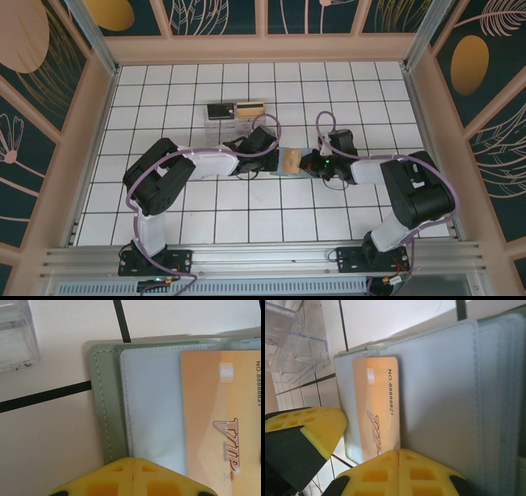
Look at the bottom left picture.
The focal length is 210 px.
Could you check if the spot at (159, 453) is closer to the camera than 6 centimeters?

no

For this image, determine the depth of the spot at (214, 395). In cm, please.

10.7

I'd like to know which is nearer the camera: the spot at (209, 310) or the card holder at (102, 417).

card holder at (102, 417)

